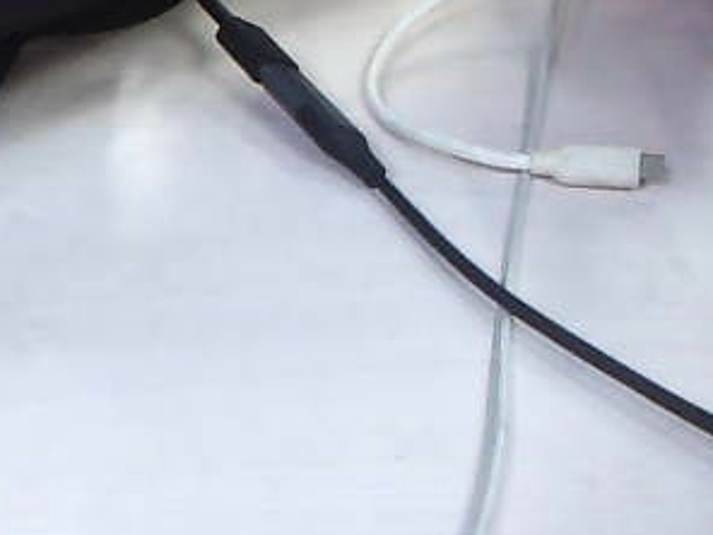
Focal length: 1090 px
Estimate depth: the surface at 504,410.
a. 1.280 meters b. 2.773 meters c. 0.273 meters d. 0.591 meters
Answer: c
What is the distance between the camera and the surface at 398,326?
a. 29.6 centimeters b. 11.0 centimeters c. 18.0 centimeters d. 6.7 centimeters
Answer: a
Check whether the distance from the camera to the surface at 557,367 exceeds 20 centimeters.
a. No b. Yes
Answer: b
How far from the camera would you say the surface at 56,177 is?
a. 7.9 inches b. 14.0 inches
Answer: b
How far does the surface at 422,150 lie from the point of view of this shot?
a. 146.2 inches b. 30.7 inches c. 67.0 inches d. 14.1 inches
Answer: d
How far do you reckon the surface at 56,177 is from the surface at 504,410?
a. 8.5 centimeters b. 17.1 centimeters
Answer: b
